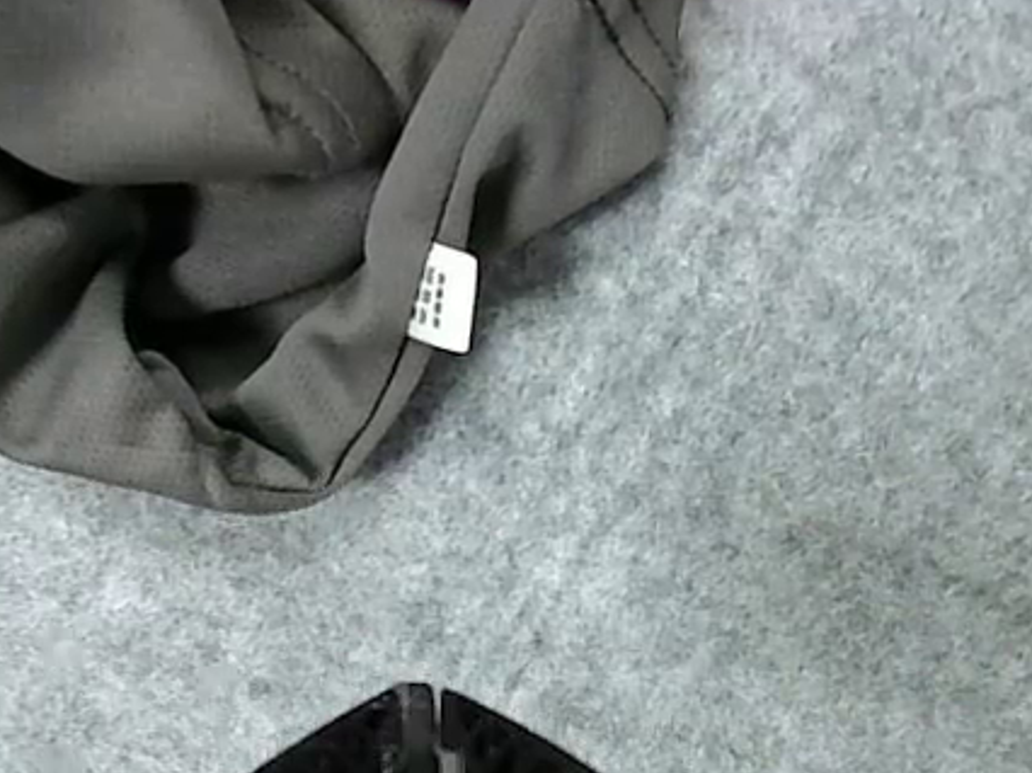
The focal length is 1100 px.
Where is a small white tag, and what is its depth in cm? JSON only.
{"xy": [442, 296], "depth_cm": 16.9}
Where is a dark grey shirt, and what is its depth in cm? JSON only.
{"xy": [221, 212], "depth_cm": 18.8}
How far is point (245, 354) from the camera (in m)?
0.197
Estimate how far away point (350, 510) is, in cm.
20.8
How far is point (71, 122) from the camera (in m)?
0.150
